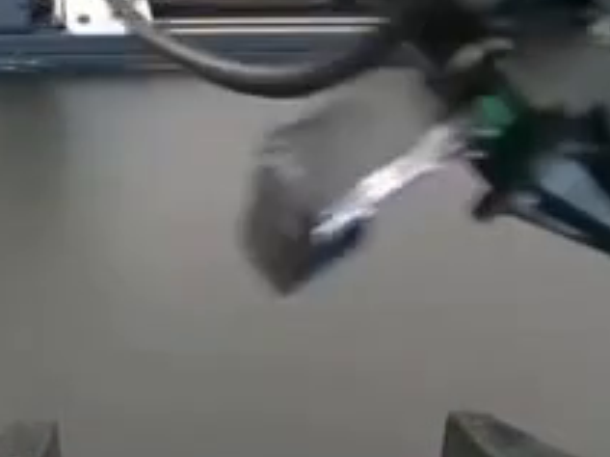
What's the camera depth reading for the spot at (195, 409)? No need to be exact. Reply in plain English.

Its depth is about 35 cm.

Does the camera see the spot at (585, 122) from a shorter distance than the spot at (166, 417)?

yes

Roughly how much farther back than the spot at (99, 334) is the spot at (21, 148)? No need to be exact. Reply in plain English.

10 cm, approximately.

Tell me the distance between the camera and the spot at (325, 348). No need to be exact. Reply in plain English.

About 38 cm from the camera.

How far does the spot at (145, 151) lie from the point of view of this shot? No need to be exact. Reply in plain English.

Somewhere near 49 cm.

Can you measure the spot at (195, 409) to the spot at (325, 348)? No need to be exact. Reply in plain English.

They're about 6 cm apart.

